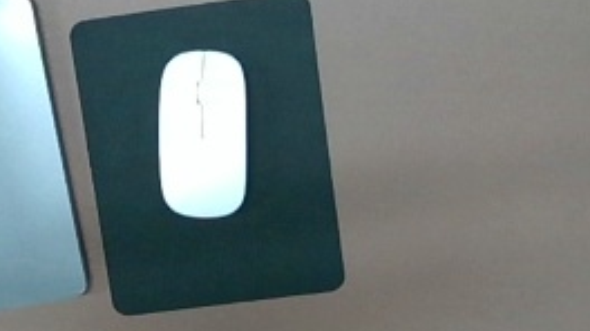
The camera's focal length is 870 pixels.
Right or left? Which way must the white mouse be moved for it to appear horizontally centred in the photo?
Options: right | left
right
With fingers that open to 4 inches, is the white mouse too wide for the gripper to close around it?
Options: Yes | No
No
